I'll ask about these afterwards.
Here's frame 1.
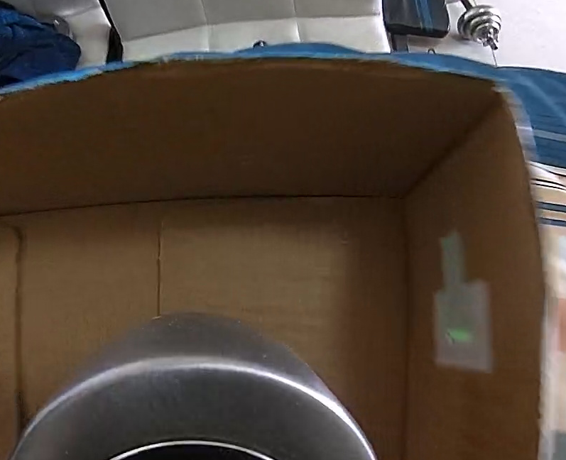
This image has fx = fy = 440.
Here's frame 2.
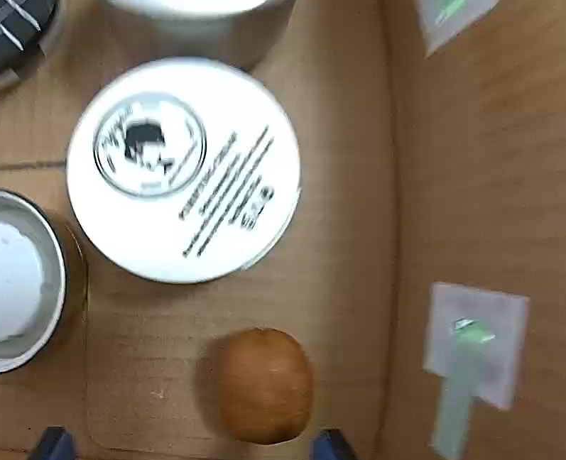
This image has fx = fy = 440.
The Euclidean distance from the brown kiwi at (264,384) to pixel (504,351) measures 74 millimetres.
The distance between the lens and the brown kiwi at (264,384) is 131 millimetres.
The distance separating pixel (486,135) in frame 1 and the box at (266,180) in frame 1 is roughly 97 millimetres.
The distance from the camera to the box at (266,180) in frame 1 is 193 millimetres.
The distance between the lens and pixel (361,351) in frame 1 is 202 millimetres.
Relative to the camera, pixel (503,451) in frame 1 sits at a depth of 110 millimetres.
